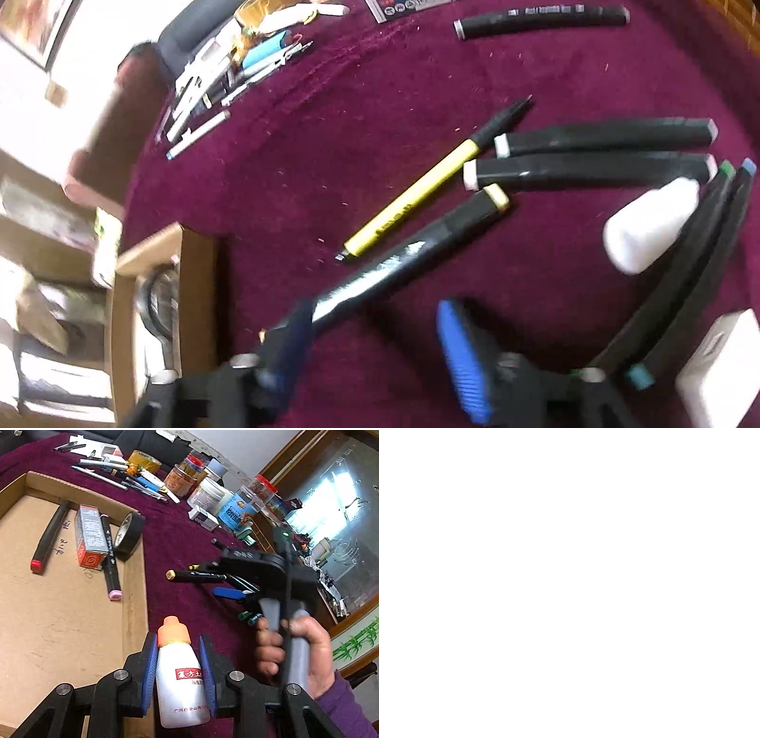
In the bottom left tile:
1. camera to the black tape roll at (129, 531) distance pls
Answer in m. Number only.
0.218
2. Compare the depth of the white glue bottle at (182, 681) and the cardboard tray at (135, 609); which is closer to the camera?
white glue bottle
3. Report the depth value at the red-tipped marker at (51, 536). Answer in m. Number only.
0.170
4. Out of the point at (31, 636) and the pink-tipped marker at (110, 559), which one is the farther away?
pink-tipped marker at (110, 559)
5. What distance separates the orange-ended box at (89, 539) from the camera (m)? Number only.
0.190
